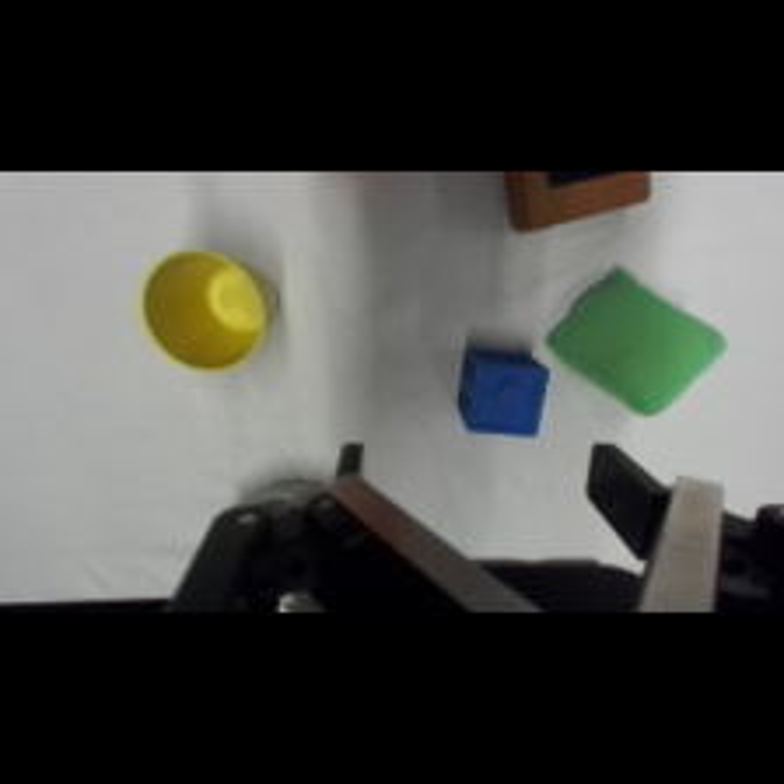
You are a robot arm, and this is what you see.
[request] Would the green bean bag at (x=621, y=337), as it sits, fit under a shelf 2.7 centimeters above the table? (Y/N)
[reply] N.
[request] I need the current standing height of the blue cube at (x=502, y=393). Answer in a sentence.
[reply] Its top is 5.1 centimeters up.
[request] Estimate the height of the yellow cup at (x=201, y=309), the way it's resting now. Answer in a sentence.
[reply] I'd say 7.3 centimeters.
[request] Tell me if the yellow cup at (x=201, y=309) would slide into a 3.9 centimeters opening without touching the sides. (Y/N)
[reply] N.
